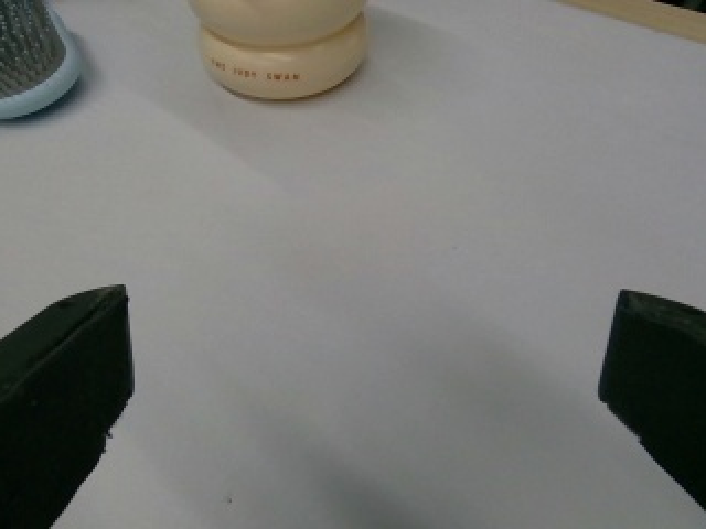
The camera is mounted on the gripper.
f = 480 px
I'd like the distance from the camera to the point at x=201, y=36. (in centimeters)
26.1 centimeters

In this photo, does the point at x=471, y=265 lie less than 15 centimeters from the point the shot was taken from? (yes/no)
no

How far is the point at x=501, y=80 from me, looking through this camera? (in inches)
11.6 inches

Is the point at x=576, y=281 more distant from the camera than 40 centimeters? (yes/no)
no

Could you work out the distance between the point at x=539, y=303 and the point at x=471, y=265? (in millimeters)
31 millimeters

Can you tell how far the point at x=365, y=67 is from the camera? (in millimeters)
301 millimeters

